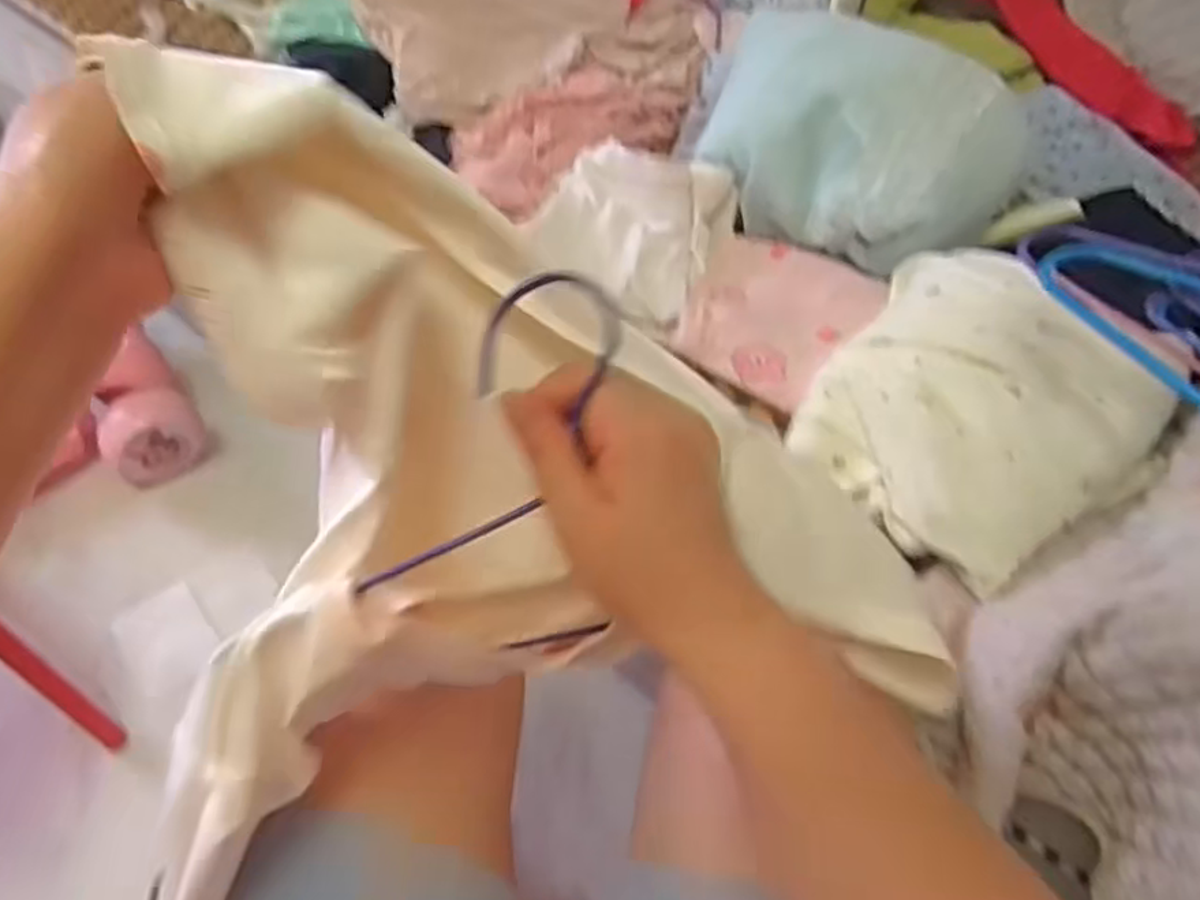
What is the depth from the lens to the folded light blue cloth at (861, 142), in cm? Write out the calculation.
Edges: (719, 92), (1015, 193)
Real size across the line of sight ≈ 25.2 cm
Size in pixels = sqrt((1015 - 719)^2 + (193 - 92)^2) = 313 px
Focal length ≈ 860 px
Depth = focal length * real size / size in pixels = 860 * 25.2 / 313 = 69.2 cm
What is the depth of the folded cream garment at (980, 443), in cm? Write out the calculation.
Edges: (892, 277), (1135, 488)
Real size across the line of sight ≈ 21.0 cm
Size in pixels = sqrt((1135 - 892)^2 + (488 - 277)^2) = 322 px
Depth = focal length * real size / size in pixels = 860 * 21.0 / 322 = 56.1 cm
